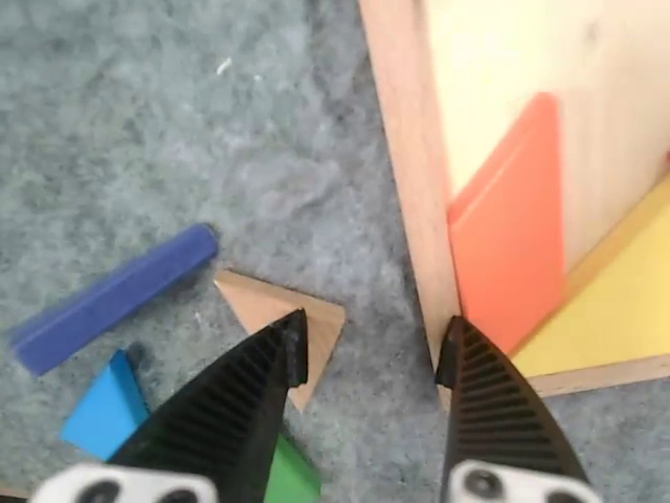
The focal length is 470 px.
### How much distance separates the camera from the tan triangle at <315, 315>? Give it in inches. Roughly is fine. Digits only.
5

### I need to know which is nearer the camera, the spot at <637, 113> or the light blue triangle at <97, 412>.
spot at <637, 113>

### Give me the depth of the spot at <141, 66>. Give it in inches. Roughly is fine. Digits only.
4

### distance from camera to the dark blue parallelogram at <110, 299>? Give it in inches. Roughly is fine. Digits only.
4

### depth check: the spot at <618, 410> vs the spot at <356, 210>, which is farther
spot at <618, 410>

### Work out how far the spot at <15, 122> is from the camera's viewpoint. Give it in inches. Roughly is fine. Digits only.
4

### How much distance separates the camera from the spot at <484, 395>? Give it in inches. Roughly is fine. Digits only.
4

